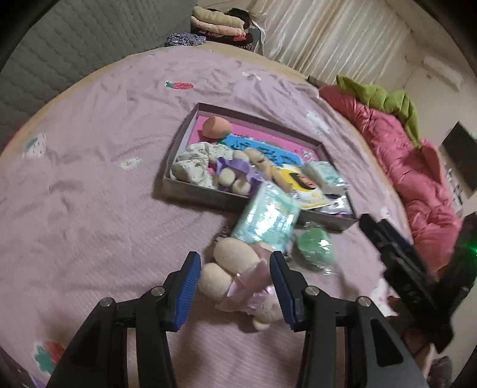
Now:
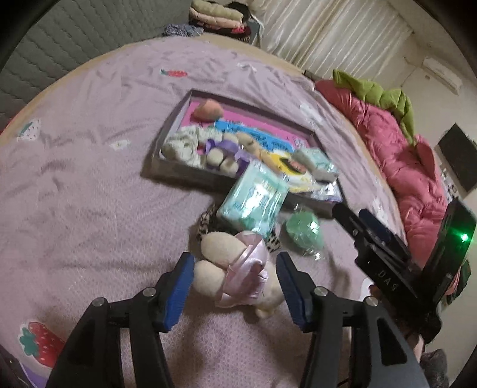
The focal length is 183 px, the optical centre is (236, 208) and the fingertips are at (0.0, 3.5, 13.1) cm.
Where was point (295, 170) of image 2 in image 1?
[306, 186]
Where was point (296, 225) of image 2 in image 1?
[307, 242]
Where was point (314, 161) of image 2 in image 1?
[323, 175]
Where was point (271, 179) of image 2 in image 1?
[283, 200]
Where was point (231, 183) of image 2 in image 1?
[243, 204]
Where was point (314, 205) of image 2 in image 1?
[324, 220]
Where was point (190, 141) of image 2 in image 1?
[201, 160]
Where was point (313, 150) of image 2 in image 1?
[322, 163]
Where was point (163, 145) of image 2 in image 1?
[174, 165]
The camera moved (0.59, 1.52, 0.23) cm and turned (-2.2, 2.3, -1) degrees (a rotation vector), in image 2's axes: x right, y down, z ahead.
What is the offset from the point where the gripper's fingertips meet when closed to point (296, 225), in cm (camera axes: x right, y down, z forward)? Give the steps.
In image 1: (307, 242)
Lens distortion: too large to triangulate
Depth ≈ 20.6 cm
Right of the camera ≈ 7.0 cm
Down from the camera ≈ 2.0 cm
Offset = (right, down, depth) - fingertips = (7.0, 2.0, 20.6) - (0.0, 3.5, 13.1) = (7.0, -1.5, 7.5) cm
Between the fingers? no
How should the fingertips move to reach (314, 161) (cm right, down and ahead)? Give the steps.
In image 1: (323, 175)
Lens distortion: small
Corrected for the turn = (323, 175) rotated by (2.2, -2.3, 1) degrees = (315, 170)
Disparity in y = 170 - 161 = 9 px, too small to triangulate
Depth ≈ 26.9 cm
Right of the camera ≈ 12.5 cm
Down from the camera ≈ -7.6 cm
Offset = (right, down, depth) - fingertips = (12.5, -7.6, 26.9) - (0.0, 3.5, 13.1) = (12.5, -11.1, 13.8) cm
Between the fingers? no
